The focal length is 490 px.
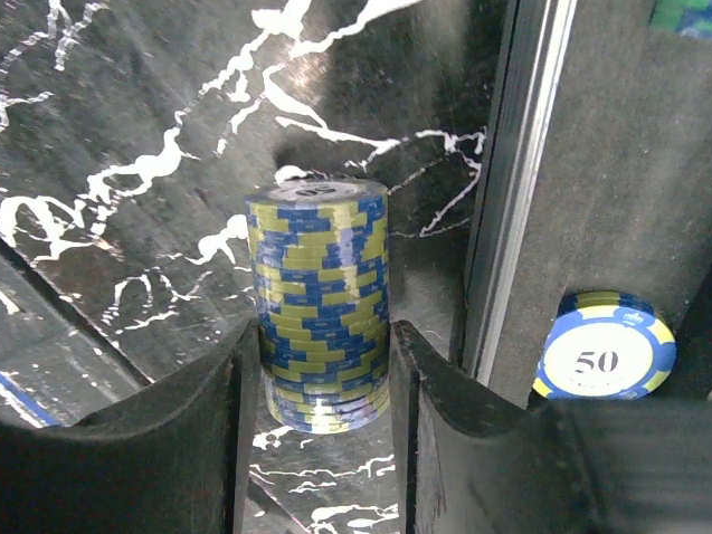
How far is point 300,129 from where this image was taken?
0.146 meters

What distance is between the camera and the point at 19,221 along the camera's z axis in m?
0.179

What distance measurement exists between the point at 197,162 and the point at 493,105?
0.304 feet

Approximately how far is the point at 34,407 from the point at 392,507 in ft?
0.632

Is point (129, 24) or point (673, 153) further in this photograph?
point (129, 24)

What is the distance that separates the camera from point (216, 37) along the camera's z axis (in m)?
0.135

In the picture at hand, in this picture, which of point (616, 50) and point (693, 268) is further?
point (693, 268)

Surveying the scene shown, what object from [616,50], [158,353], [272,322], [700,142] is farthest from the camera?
[158,353]

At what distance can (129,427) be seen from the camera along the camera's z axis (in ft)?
0.214

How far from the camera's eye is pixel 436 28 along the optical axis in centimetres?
12.7

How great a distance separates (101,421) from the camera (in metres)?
0.073

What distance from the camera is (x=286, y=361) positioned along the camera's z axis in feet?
0.439

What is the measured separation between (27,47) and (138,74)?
0.113 ft

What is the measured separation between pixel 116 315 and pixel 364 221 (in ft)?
0.431

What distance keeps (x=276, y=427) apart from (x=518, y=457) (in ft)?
0.657

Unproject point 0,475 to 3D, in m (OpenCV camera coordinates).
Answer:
(-0.027, 0.016, 0.036)

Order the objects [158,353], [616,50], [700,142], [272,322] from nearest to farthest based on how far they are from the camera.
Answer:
[616,50] < [700,142] < [272,322] < [158,353]

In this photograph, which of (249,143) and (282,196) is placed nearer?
(282,196)

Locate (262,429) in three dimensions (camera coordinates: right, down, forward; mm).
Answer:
(-44, 77, 228)

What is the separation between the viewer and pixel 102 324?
0.203 metres

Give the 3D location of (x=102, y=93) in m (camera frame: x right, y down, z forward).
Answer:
(-0.078, -0.053, 0.148)

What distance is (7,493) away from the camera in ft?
0.120
